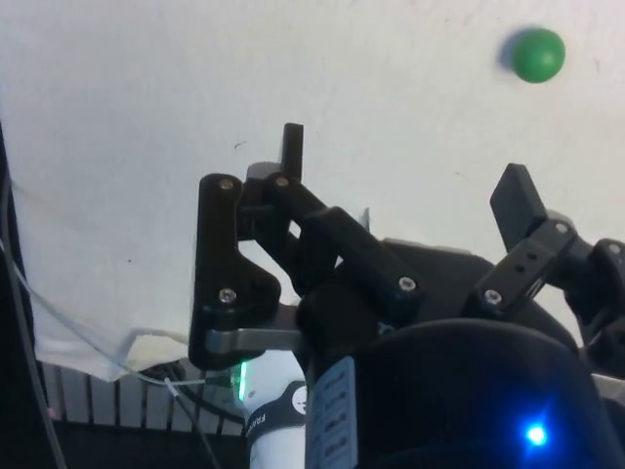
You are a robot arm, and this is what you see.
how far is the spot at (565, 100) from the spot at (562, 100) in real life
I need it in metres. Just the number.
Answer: 0.003
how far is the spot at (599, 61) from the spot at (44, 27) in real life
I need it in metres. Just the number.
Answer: 0.480
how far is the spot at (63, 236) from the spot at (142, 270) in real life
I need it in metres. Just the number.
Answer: 0.092
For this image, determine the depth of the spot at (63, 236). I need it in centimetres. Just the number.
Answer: 66.5
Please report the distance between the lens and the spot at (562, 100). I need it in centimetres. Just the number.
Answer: 55.8
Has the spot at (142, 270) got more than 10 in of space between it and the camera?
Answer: Yep
